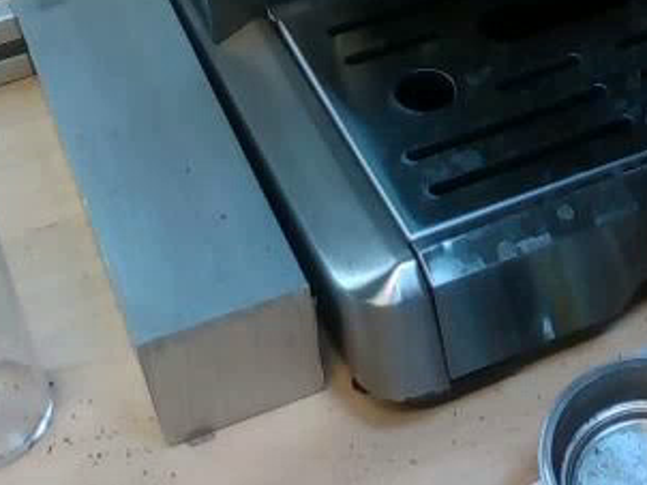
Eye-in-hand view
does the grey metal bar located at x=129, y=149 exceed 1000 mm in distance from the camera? No.
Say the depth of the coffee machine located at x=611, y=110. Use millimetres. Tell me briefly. About 388 mm from the camera.
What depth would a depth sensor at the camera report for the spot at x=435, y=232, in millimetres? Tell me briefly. Close to 362 mm.
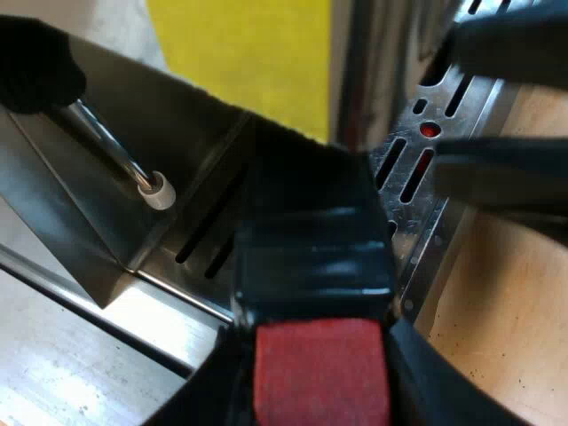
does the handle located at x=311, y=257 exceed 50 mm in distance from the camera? Yes.
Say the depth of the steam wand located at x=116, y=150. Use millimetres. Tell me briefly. About 203 mm from the camera.
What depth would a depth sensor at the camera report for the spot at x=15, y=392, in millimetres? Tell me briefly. Close to 224 mm.
